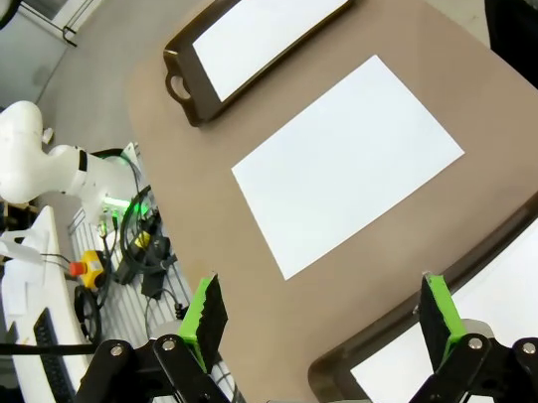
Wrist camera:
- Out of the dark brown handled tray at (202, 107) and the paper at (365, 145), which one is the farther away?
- the dark brown handled tray
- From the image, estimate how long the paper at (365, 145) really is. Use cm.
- roughly 29.4 centimetres
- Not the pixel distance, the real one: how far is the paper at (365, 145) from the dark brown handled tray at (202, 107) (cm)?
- roughly 33.4 centimetres
